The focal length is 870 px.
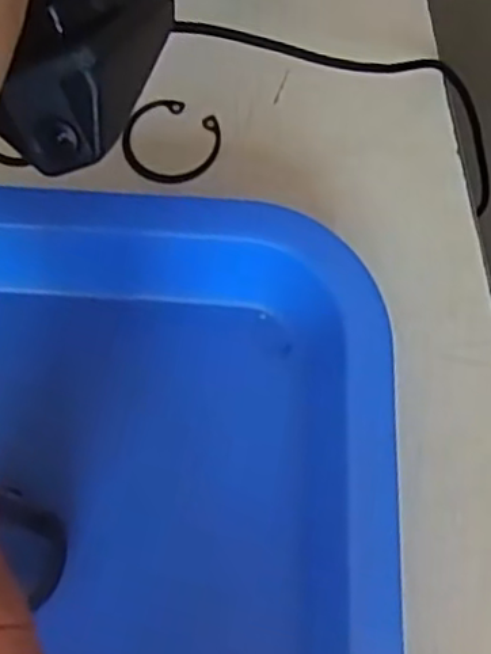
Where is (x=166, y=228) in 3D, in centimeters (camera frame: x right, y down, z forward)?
(-2.5, -3.1, 26.9)

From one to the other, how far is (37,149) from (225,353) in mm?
116

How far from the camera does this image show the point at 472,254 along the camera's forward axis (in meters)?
0.306

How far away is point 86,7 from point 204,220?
92mm

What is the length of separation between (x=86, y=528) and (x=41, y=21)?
15.9 cm

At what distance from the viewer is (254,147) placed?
12.54 inches

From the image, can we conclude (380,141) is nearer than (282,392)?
No

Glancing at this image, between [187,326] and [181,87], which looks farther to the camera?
[181,87]

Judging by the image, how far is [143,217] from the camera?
27.0 cm

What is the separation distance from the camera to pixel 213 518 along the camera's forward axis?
0.284 metres

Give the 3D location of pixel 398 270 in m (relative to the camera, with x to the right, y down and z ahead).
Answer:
(0.054, -0.020, 0.306)

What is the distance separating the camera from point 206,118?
0.319 m

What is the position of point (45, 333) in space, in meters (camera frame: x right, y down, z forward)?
(-0.066, 0.001, 0.291)

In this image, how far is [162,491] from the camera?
28.5 cm

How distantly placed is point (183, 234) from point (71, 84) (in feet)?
0.290

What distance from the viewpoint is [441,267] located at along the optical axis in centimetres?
30.6

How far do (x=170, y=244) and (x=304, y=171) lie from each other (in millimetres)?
71

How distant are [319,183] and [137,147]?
6.9 centimetres

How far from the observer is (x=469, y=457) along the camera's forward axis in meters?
0.283

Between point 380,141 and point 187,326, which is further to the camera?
point 380,141

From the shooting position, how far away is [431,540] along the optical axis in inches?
10.85
